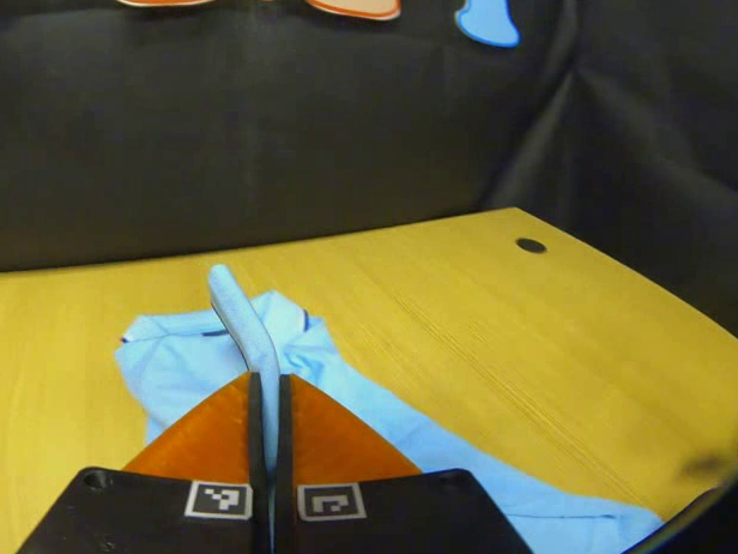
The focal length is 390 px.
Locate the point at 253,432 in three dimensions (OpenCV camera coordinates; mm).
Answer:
(-31, 54, 103)

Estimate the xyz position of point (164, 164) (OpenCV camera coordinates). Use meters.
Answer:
(-0.198, -0.123, 0.321)

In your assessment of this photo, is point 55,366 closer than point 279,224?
Yes

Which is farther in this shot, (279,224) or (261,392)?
(279,224)

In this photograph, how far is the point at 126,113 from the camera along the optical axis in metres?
0.268

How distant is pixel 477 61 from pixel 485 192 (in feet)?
0.775

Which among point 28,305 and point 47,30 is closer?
point 47,30

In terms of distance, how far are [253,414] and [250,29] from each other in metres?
0.367

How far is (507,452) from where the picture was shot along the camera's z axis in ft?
0.793

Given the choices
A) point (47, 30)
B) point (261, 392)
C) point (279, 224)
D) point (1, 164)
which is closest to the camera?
point (261, 392)

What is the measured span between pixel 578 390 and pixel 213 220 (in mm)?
420

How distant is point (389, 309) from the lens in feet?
1.222

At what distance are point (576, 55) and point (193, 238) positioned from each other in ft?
2.597

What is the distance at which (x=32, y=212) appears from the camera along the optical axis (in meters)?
0.269

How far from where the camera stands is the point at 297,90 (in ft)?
1.142

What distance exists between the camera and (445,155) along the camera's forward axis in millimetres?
515

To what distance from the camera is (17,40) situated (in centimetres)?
15.9

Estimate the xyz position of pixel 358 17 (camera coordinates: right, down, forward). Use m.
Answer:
(0.008, -0.315, 0.329)

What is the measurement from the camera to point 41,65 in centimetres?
19.0

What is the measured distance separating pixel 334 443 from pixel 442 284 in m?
0.330

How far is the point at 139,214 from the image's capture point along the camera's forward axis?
1.115 feet

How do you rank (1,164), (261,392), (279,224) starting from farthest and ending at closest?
(279,224)
(1,164)
(261,392)

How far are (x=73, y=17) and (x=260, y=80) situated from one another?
0.203 meters
